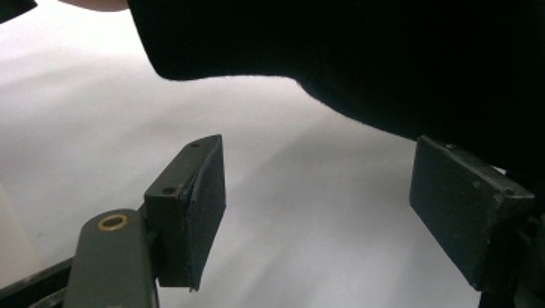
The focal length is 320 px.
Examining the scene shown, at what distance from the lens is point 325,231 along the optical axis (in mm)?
183

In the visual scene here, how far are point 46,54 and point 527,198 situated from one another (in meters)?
0.297

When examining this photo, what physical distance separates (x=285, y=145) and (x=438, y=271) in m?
0.122

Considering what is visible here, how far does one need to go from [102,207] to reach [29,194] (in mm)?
36

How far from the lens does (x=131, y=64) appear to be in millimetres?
258

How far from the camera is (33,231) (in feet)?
0.499

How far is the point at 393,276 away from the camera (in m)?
0.171

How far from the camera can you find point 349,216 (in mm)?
194

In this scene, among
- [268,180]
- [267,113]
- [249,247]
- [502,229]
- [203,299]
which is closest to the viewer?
[502,229]

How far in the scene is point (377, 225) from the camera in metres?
0.193

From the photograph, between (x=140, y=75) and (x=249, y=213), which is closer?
(x=249, y=213)

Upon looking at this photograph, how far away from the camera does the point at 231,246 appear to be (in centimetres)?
16.6

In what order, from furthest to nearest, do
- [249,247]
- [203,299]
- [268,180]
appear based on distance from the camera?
1. [268,180]
2. [249,247]
3. [203,299]

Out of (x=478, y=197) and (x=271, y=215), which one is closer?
(x=478, y=197)

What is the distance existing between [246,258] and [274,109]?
0.127 meters

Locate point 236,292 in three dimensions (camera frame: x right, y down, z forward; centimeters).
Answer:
(-1.7, 6.4, 15.0)

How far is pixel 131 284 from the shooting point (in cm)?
5.2

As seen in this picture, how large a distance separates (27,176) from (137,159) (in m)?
0.053

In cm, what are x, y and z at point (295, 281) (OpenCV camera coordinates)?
(1.2, 6.3, 15.9)

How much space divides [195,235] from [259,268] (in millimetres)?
92

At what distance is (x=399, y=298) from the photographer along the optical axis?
16.3cm

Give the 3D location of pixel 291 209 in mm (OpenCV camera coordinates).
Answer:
(11, 32, 190)

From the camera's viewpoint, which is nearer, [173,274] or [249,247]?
[173,274]
